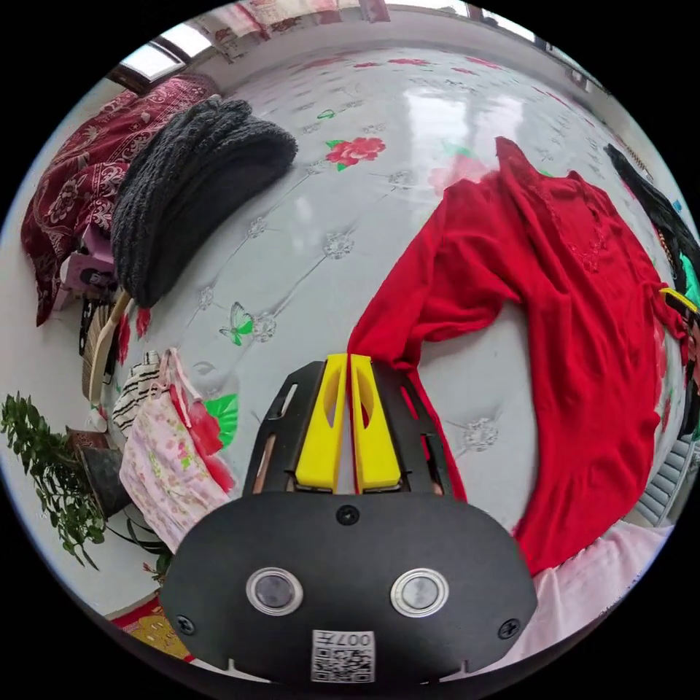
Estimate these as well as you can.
what is distance of the spot at (466, 397) to the camera
In mm, please.
=> 149 mm
Find out if the spot at (316, 313) is farther than 74 mm from the camera
=> yes
Need the farther of the spot at (520, 398) and the spot at (305, 469) from the camera.
=> the spot at (520, 398)
farther from camera: the spot at (232, 461) or the spot at (450, 316)?
=> the spot at (232, 461)
What distance is there between the spot at (520, 398) and the spot at (398, 445), in mm?
=> 143 mm
Tell me the distance from the viewpoint to the spot at (398, 445). In mm, please.
=> 70 mm
Can you estimate how far the spot at (232, 461) is from the spot at (305, 469), in mm?
=> 201 mm
